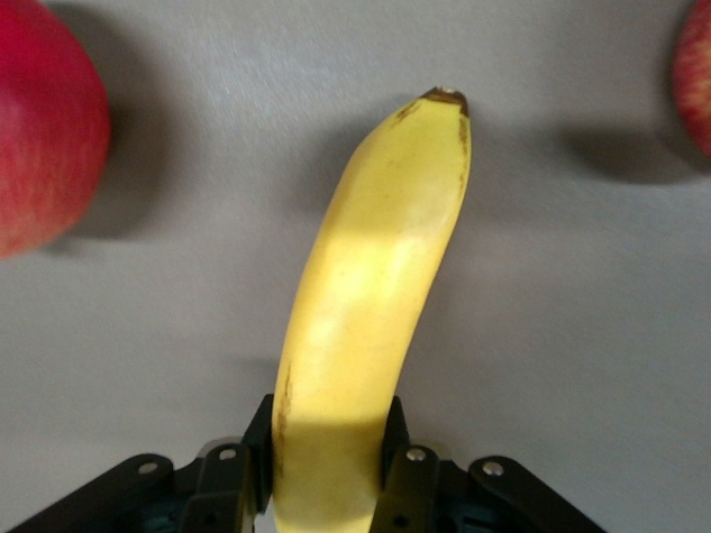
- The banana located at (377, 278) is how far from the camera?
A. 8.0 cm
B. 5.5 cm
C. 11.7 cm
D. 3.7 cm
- C
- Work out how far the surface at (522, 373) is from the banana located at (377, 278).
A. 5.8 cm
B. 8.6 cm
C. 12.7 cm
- B
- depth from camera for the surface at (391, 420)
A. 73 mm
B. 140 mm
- B
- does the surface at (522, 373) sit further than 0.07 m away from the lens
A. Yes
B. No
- A
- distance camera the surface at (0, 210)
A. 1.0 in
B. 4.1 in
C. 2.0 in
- B
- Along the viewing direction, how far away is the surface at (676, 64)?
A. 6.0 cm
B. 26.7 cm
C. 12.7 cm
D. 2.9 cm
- C
